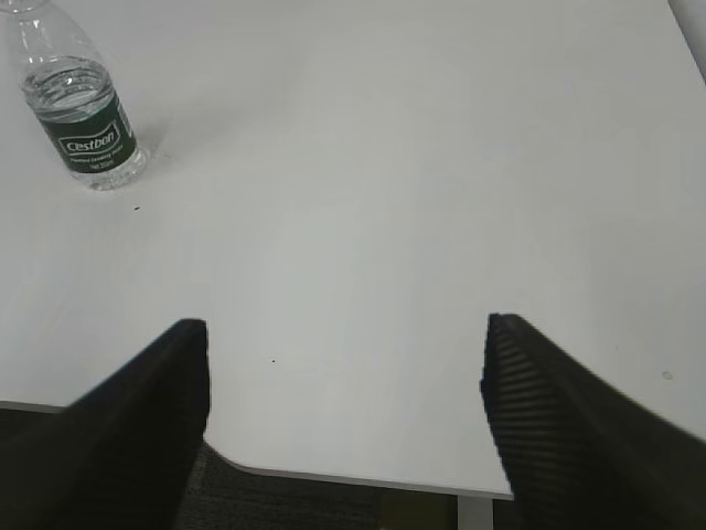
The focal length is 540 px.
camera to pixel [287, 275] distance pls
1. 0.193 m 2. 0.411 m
2.
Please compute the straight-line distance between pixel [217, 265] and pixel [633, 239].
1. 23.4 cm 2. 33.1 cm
2.
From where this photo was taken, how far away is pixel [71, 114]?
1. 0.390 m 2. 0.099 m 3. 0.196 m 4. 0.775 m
1.
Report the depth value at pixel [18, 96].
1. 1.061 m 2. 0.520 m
2.
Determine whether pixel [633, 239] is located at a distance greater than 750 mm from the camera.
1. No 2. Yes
1.
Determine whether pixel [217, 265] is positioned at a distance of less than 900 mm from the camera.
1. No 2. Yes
2.
